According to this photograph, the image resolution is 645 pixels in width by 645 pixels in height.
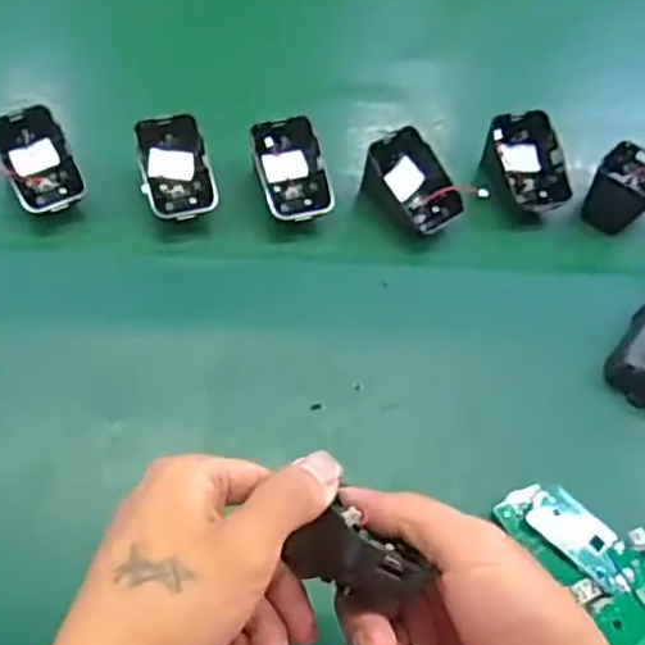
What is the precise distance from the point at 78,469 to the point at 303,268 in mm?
195

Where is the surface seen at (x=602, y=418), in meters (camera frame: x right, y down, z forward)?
(0.162, 0.057, 0.492)

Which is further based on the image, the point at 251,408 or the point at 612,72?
the point at 612,72

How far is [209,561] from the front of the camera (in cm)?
25.6

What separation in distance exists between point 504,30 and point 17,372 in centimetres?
68.5

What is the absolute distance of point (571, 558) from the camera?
43.8 cm

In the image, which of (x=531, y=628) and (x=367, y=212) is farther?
(x=367, y=212)

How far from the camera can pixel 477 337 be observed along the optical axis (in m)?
0.500

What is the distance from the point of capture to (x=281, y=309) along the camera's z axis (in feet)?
1.638

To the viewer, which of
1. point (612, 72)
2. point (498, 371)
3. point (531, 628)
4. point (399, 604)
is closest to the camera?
point (531, 628)

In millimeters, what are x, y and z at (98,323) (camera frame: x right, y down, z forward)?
(-136, 1, 474)

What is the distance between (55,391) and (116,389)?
0.113 feet

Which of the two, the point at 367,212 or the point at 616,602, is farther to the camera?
the point at 367,212

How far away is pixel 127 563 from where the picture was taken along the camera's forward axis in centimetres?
25.8

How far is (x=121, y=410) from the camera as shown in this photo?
0.443 m

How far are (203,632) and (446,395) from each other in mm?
266

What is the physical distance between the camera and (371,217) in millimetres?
561

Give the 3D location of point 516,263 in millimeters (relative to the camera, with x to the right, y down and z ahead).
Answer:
(124, -37, 545)

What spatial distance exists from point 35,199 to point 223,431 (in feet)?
0.649

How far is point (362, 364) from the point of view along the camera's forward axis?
483 mm

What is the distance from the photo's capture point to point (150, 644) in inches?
9.35

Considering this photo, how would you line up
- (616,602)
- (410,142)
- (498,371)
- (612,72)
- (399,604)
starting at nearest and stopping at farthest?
(399,604) < (616,602) < (498,371) < (410,142) < (612,72)

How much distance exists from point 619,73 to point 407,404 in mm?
640
